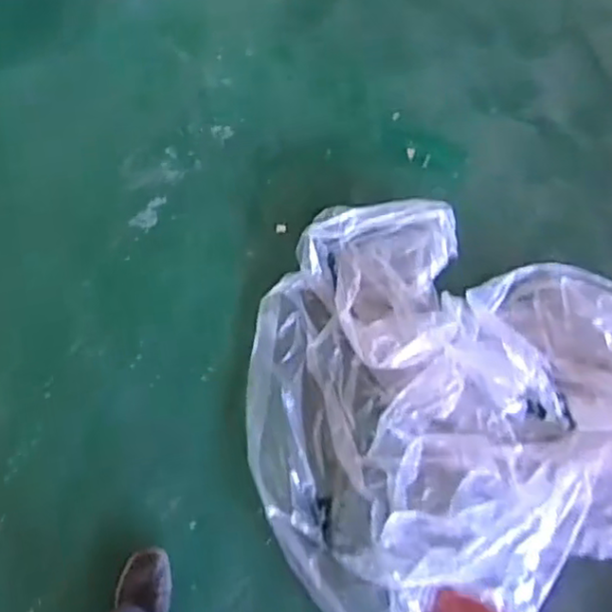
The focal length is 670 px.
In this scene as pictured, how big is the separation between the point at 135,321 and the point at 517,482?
36.09 inches

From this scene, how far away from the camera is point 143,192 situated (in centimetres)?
177.0

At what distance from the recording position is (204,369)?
1.65 meters

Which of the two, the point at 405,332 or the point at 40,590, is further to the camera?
the point at 405,332

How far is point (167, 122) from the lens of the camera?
1.86 metres

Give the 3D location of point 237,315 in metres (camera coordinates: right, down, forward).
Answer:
(-0.187, 0.018, 1.791)

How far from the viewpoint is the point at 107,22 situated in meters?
1.94

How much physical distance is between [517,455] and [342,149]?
989 millimetres

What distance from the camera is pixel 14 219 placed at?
1.58 m

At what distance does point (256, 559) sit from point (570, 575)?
26.26 inches

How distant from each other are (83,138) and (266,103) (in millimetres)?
643

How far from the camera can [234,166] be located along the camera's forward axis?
1.96m

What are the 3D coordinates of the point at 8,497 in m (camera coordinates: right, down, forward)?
(-0.627, 0.401, 1.399)

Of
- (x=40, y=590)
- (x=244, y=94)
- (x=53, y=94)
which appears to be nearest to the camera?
(x=40, y=590)

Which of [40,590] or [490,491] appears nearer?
[40,590]

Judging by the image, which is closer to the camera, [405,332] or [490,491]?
[490,491]

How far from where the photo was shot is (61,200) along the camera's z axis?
64.46 inches

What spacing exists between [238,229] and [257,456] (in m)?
0.63

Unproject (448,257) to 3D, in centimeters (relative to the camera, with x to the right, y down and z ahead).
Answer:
(36.9, -14.2, 190.6)

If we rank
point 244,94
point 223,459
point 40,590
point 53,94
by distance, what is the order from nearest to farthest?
point 40,590 < point 223,459 < point 53,94 < point 244,94

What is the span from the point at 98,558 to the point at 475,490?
0.81 m

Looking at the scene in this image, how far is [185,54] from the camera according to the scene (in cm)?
190.7

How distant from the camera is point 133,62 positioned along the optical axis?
6.043ft
